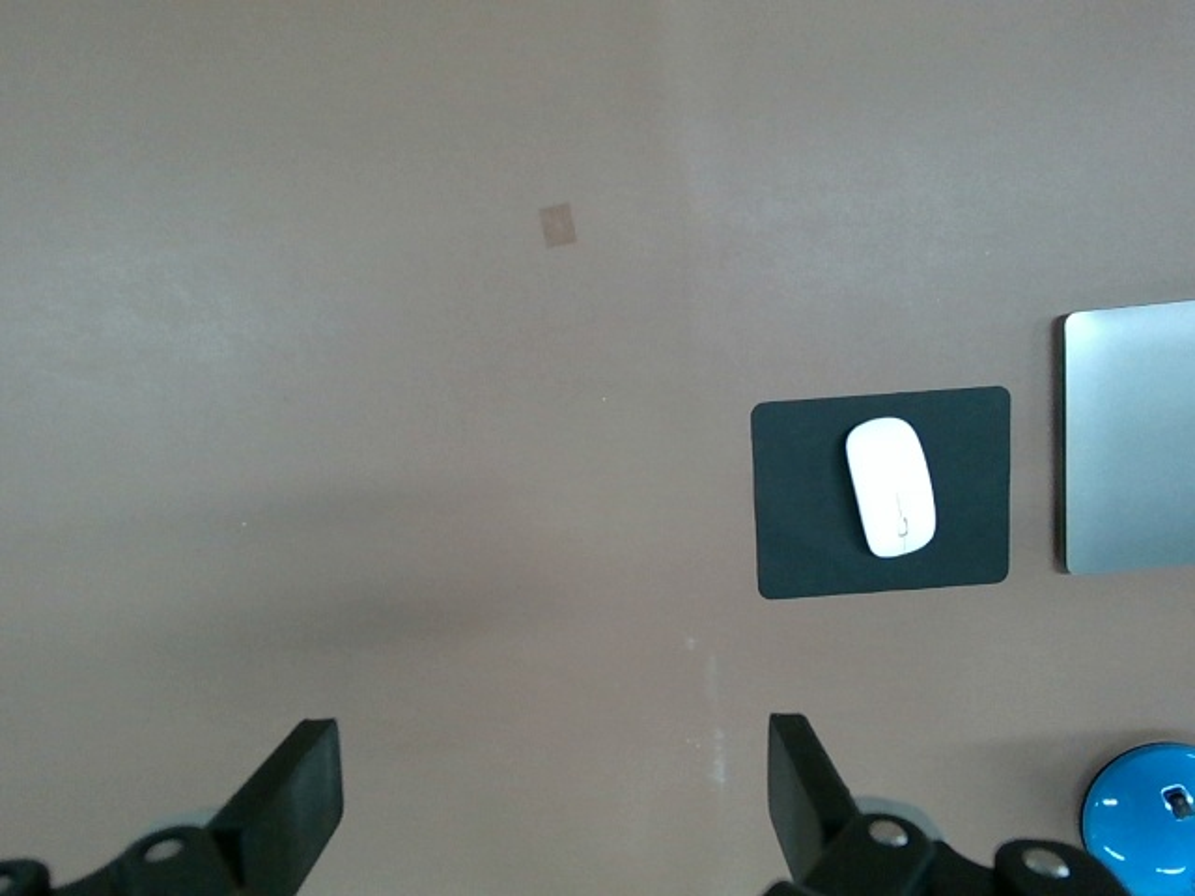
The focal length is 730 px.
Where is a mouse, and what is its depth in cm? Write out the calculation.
Pixel: (885, 458)
Endpoints: (877, 419), (907, 552)
Apparent size = sqrt((907 - 877)^2 + (552 - 419)^2) = 136 px
Actual size: about 10.7 cm
Distance from the camera = focal length * actual size / apparent size = 730 * 10.7 / 136 = 57.4 cm
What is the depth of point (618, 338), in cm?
56.3
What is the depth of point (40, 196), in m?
0.546
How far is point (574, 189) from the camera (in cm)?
54.5
